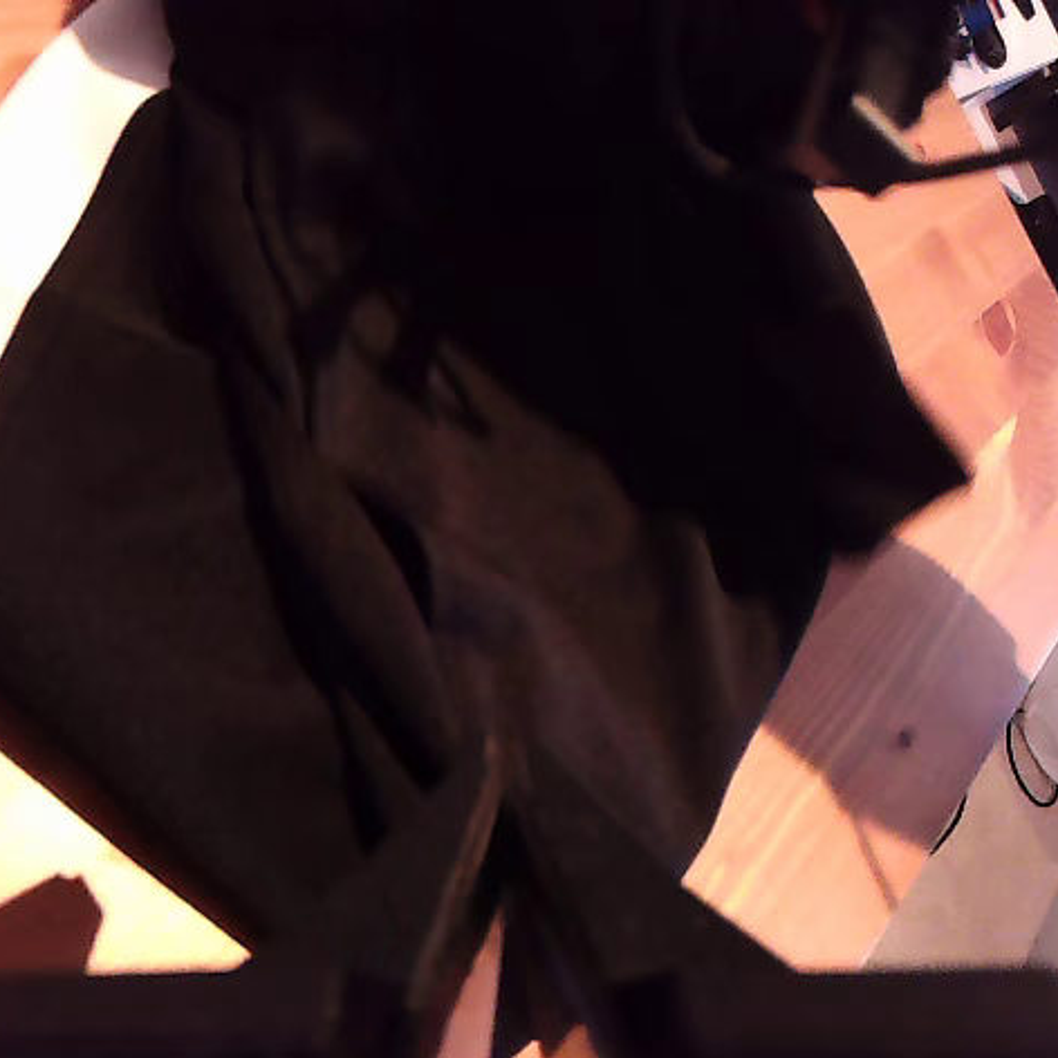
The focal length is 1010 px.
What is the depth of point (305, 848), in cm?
20.8
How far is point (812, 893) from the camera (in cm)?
30.5
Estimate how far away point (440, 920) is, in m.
0.086
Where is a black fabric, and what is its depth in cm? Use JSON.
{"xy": [413, 415], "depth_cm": 25.8}
